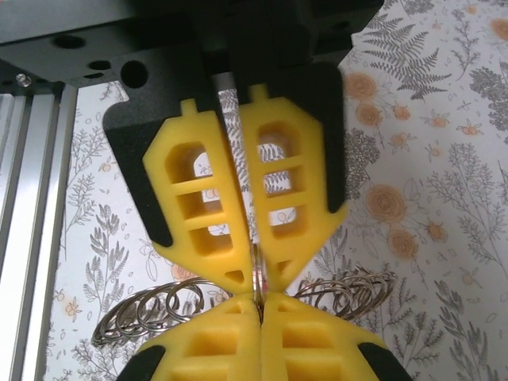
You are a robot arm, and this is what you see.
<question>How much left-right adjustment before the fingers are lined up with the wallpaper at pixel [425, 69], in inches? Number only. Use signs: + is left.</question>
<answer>-8.3</answer>
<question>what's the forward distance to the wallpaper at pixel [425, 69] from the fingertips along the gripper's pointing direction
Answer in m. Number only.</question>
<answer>0.336</answer>
